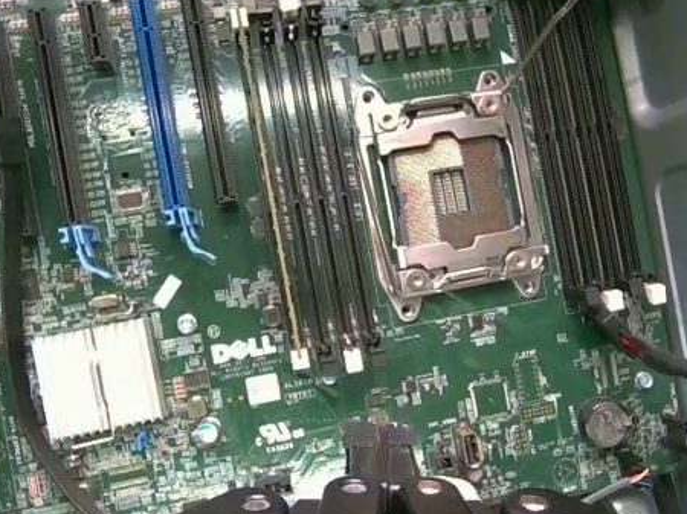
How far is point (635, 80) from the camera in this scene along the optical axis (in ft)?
0.900

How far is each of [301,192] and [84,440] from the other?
0.134m

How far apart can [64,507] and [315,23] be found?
224 mm

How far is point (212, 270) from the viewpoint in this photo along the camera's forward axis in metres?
0.253

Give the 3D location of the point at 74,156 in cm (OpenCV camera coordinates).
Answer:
(-11.0, -4.1, 24.4)

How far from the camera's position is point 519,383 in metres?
0.266

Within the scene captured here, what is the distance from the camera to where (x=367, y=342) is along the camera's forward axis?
249 mm

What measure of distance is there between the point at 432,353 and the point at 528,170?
93 millimetres

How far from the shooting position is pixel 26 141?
23.0cm

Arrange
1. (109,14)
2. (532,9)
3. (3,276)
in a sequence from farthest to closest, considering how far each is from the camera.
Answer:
(532,9), (109,14), (3,276)

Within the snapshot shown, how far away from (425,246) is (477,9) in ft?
0.364

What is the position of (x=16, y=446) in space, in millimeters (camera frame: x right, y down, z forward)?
(-132, 77, 241)

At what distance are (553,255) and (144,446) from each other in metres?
0.194

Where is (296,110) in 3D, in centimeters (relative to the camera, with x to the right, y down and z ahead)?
(-2.0, -6.3, 25.8)

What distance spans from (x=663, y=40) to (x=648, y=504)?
0.216 meters

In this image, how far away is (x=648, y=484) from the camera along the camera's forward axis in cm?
25.6

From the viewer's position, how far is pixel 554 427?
26.8 centimetres

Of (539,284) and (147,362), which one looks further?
(539,284)

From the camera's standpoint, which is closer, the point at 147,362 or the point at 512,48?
the point at 147,362

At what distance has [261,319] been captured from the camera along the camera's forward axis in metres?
0.254

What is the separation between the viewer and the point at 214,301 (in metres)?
0.252

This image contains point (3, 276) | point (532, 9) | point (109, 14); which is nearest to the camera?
point (3, 276)
